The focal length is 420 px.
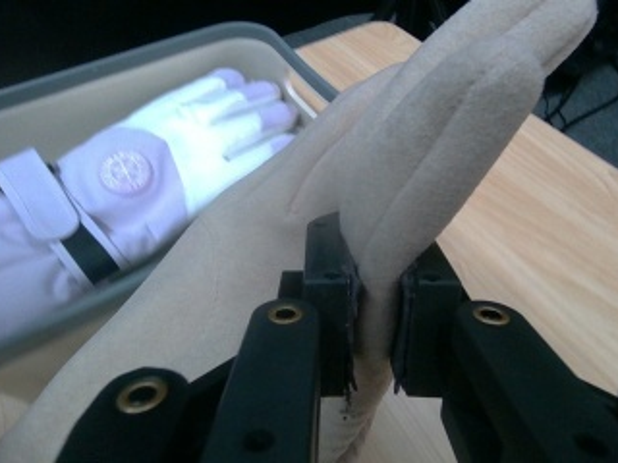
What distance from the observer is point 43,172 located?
0.828 ft

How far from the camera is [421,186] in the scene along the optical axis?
0.248 feet

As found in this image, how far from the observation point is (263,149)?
0.286 metres

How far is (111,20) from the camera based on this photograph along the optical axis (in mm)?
835

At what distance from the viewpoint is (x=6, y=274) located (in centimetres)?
22.1

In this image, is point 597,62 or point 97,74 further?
point 597,62

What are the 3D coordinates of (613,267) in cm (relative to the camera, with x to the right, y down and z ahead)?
(22.2, 2.6, 29.7)

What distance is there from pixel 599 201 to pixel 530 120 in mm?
106

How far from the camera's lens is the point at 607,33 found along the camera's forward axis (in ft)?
4.537

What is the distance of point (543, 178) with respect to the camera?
0.350m

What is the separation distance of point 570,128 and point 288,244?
1.486 meters

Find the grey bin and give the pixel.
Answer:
(29, 91)

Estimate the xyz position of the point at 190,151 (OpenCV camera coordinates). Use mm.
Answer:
(-77, -52, 274)

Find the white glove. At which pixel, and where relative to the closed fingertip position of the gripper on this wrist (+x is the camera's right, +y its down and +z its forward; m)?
[107, 203], offset (-0.132, -0.023, 0.140)

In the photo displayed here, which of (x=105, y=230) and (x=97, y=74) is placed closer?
(x=105, y=230)

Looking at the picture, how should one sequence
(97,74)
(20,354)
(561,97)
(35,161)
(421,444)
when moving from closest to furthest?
(20,354) → (421,444) → (35,161) → (97,74) → (561,97)

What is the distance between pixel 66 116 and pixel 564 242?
0.383 metres

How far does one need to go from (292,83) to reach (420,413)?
26.1 centimetres

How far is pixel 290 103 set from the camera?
33.1 centimetres
